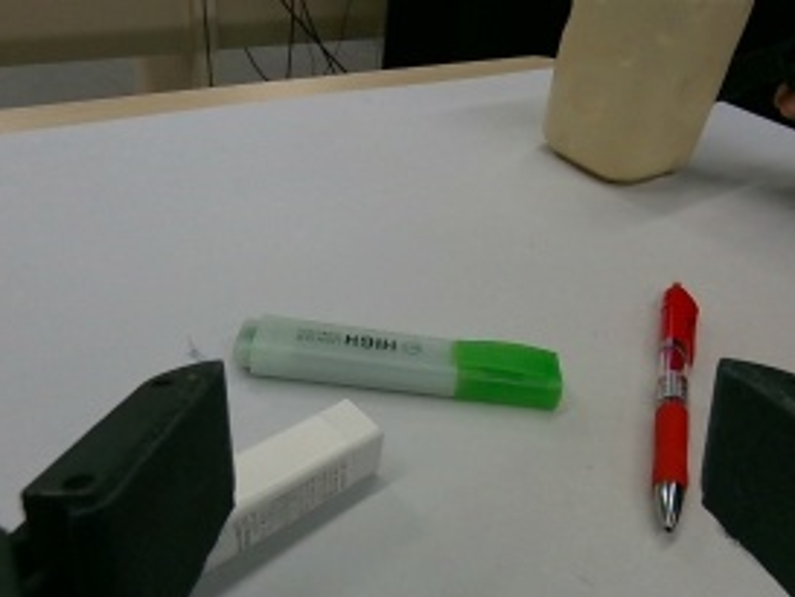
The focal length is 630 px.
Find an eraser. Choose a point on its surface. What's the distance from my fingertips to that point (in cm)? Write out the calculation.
Where the fingertips would meet: pixel (473, 391), depth ≈ 11.4 cm
Eraser: pixel (318, 458), depth ≈ 18.5 cm
Ahead = object depth − fingertip depth = 18.5 − 11.4 = 7.1 cm
Right of the fingertips ≈ -3.9 cm
Down from the fingertips ≈ 2.4 cm
Straight-line distance = √(ahead² + right² + down²) = √(7.1² + (-3.9)² + 2.4²) = 8.4 cm
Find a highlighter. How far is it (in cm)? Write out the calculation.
Pixel: (304, 350)
Edge pixels: (238, 343), (559, 379)
Apparent span = √((559 − 238)² + (379 − 343)²) = 323 px
Physical span ≈ 11.9 cm
Depth = focal length × physical span ÷ apparent span = 630 × 11.9 ÷ 323 = 23.2 cm
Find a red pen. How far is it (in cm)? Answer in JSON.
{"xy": [679, 315], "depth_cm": 28.1}
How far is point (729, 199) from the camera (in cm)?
41.8
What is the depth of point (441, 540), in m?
0.191
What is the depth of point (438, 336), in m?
0.268
